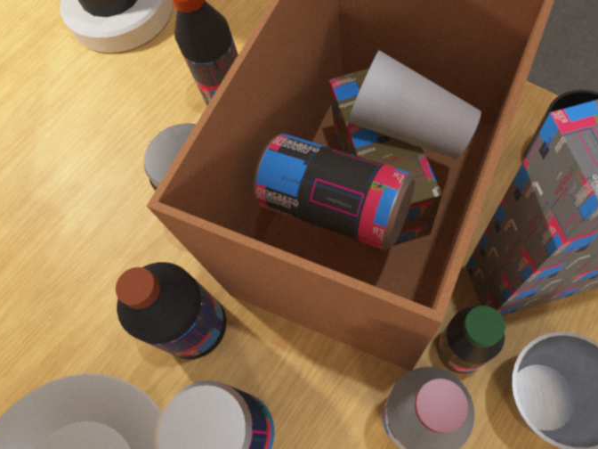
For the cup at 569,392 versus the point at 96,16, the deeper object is the point at 96,16.
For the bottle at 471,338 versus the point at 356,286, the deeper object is the bottle at 471,338.
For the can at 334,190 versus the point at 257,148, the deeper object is the point at 257,148.
